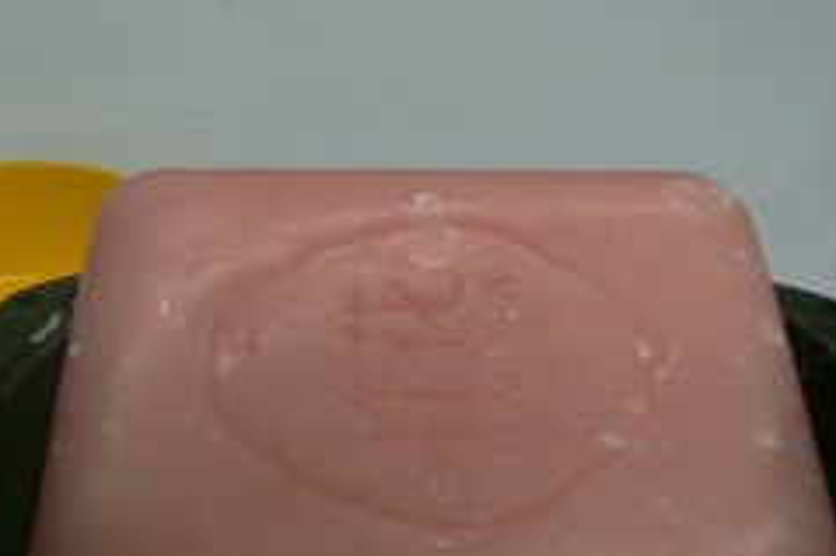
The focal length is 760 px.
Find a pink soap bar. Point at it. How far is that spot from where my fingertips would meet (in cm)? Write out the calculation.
Where the fingertips would meet: pixel (404, 323), depth: about 11.4 cm
Pink soap bar: pixel (435, 452), depth: about 7.1 cm
Ahead = object depth - fingertip depth = 7.1 - 11.4 = -4.3 cm
Right of the fingertips: about -0.1 cm
Down from the fingertips: about 0.9 cm
Straight-line distance = sqrt(ahead^2 + right^2 + down^2) = sqrt((-4.3)^2 + (-0.1)^2 + 0.9^2) = 4.4 cm
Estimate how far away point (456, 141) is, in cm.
27.7
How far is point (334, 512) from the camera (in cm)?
6.9
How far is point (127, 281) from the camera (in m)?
0.079
